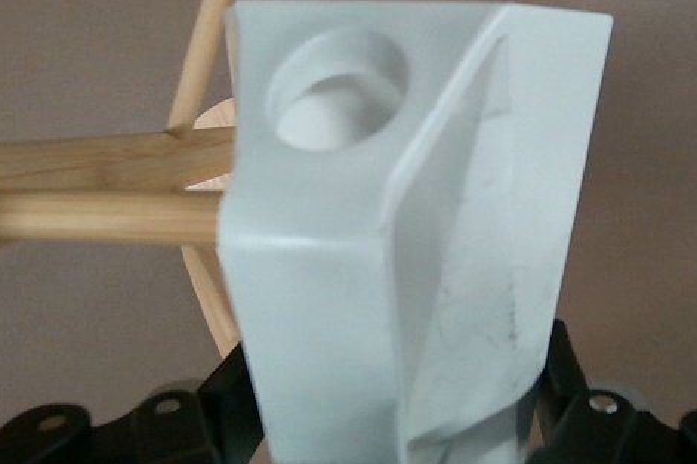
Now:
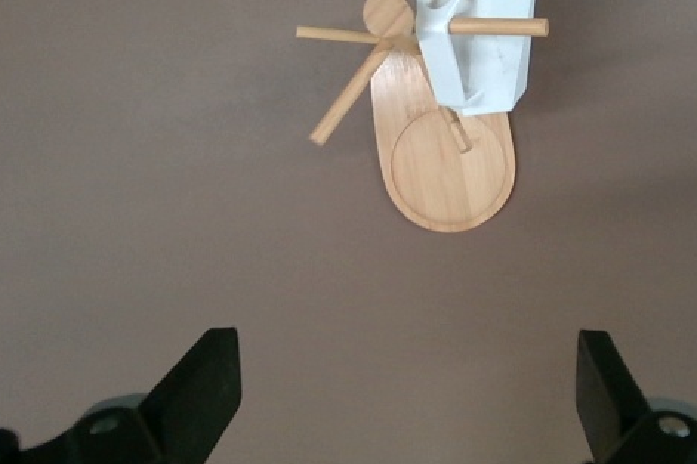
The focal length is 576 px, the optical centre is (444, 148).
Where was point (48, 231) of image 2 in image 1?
out of view
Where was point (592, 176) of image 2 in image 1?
hidden
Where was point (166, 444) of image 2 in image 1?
on the gripper
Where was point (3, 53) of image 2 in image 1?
out of view
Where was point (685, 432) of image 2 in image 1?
on the gripper
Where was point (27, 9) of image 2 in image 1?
out of view
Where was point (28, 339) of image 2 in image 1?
out of view
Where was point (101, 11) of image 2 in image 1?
out of view
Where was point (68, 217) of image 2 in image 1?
out of view
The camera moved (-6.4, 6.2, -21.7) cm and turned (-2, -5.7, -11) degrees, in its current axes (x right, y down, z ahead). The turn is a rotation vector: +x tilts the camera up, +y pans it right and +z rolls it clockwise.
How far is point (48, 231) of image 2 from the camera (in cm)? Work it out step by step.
Same point in image 1: out of view, so can't triangulate
Depth by eye ≈ 63.3 cm
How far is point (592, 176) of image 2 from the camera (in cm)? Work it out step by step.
Same point in image 1: hidden, so can't triangulate
Depth by eye ≈ 59.8 cm
